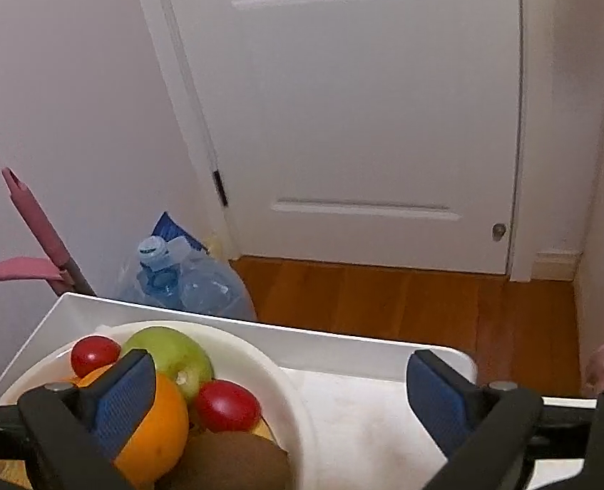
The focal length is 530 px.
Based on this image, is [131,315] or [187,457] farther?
[131,315]

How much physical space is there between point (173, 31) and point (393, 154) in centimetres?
58.1

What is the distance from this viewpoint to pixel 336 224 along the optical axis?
138.7 centimetres

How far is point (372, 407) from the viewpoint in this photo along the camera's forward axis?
0.29 meters

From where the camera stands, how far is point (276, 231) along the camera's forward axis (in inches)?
57.64

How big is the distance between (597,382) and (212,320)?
1.830 ft

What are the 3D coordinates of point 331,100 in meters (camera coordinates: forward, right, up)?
(1.151, 0.066, 0.321)

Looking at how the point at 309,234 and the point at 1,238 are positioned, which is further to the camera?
the point at 309,234

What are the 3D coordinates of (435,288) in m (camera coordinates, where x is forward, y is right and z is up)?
(1.362, 0.349, -0.114)

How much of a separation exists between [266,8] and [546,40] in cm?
58.0

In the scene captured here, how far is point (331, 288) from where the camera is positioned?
143.1 centimetres

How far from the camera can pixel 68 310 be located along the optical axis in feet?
1.12

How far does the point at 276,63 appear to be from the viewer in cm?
112.5

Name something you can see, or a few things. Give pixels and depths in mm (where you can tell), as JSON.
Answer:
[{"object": "brown fruit", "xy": [230, 468], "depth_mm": 230}, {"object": "white tray", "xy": [341, 347], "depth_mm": 289}, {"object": "water jug", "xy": [192, 286]}, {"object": "bowl", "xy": [291, 422], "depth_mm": 257}]

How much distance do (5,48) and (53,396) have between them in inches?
34.86

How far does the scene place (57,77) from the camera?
0.89 m

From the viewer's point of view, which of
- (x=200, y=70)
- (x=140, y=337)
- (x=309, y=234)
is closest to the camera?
(x=140, y=337)

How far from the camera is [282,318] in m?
1.39
